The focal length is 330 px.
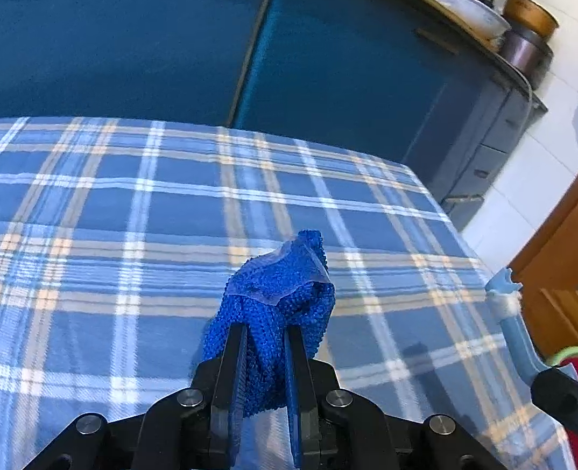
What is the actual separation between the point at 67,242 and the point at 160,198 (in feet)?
0.249

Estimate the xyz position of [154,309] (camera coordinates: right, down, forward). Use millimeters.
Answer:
(-71, 39, 163)

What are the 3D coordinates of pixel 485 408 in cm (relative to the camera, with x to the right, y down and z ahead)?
(13.7, 11.6, 17.6)

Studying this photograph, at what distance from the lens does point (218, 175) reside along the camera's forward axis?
0.266m

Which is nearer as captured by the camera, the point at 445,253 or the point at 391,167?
the point at 445,253

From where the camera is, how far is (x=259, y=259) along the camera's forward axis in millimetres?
138

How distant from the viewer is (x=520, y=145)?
1118 millimetres

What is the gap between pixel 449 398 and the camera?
17.6 centimetres

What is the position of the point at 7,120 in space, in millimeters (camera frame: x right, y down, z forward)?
(-288, -124, 236)

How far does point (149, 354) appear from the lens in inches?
5.67

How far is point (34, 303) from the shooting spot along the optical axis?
0.136m

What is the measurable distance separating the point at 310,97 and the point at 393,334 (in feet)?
1.411

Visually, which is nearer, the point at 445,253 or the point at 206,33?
the point at 445,253

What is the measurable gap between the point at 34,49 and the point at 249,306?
38.9 cm

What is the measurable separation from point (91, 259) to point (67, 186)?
0.256 feet

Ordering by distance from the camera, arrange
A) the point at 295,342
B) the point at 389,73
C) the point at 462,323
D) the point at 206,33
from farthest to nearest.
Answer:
the point at 389,73 > the point at 206,33 > the point at 462,323 > the point at 295,342

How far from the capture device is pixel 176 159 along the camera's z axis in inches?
10.51

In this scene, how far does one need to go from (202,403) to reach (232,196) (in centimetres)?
19.2

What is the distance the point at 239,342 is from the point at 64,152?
239 millimetres

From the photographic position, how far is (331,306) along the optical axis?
0.128 metres

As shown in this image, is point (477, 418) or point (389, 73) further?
point (389, 73)

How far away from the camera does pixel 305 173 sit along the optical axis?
0.312 meters

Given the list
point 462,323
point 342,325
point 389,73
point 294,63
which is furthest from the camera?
point 389,73
